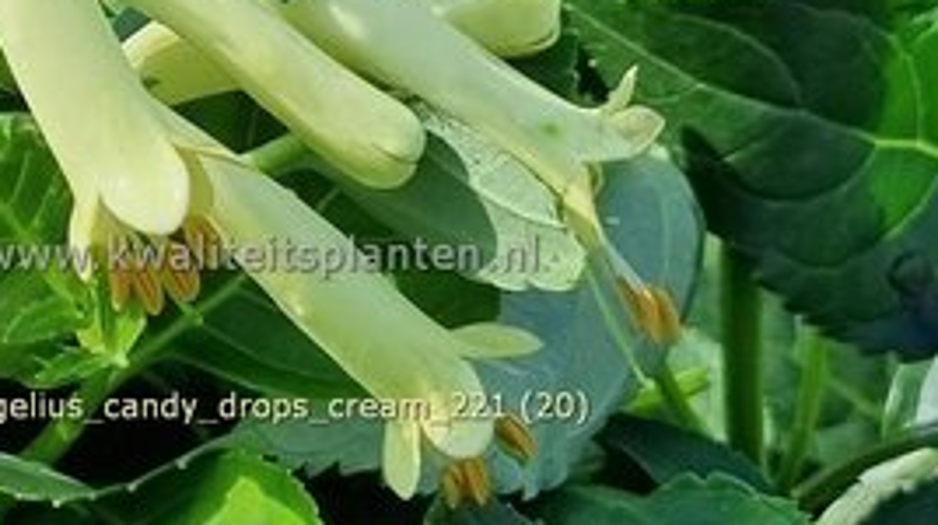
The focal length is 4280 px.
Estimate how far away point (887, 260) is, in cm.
30.6
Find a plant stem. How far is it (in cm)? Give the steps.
Position in the image: (740, 358)
Edges: (729, 246), (754, 460)
Span in the image = sqrt((754 - 729)^2 + (460 - 246)^2) = 215 px
True span: about 1.6 cm
Depth = focal length * true span / span in the image = 4280 * 1.6 / 215 = 31.9 cm
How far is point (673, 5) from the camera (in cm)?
29.8
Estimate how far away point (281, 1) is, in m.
0.27
